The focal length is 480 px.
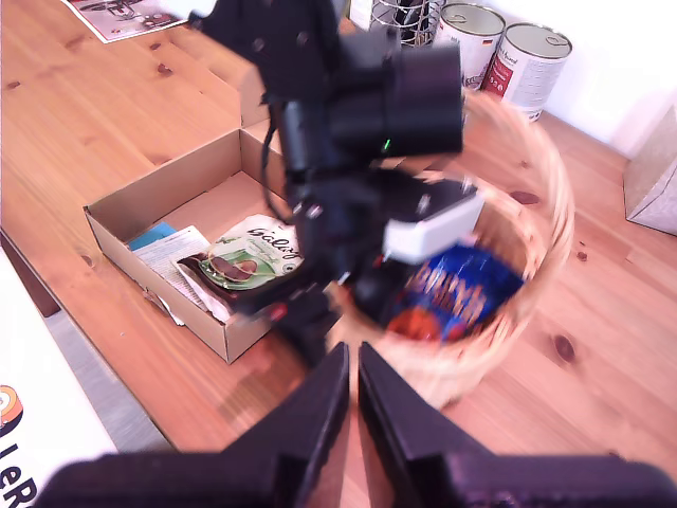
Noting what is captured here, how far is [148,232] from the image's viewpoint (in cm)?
53.1

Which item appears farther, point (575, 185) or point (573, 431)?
point (575, 185)

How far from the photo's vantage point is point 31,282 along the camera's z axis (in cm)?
49.1

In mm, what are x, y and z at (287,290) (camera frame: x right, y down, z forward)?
(-36, 21, 292)

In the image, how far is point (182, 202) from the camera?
559mm

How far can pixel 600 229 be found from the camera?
631 millimetres

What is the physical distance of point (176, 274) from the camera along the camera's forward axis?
1.609 feet

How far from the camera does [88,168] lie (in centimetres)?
58.2

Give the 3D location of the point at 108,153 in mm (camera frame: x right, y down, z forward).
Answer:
(-297, -129, 603)

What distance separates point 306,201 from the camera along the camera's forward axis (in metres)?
0.29

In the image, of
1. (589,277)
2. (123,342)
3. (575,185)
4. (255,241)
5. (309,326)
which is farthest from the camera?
(575,185)

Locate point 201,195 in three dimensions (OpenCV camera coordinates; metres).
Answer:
(-0.174, -0.074, 0.578)

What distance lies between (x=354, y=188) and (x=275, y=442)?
0.21 m

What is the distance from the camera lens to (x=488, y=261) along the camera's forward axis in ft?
1.25

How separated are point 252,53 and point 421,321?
0.23m

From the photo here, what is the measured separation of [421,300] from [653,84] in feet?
1.77

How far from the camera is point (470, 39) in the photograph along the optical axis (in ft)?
2.28

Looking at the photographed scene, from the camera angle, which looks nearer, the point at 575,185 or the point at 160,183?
the point at 160,183

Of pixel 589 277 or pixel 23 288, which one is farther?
pixel 589 277

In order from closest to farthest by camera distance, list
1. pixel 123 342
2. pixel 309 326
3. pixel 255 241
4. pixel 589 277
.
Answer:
pixel 309 326
pixel 123 342
pixel 255 241
pixel 589 277

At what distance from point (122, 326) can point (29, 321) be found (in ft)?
0.27

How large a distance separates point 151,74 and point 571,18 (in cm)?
62.3

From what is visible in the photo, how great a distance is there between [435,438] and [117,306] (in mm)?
453
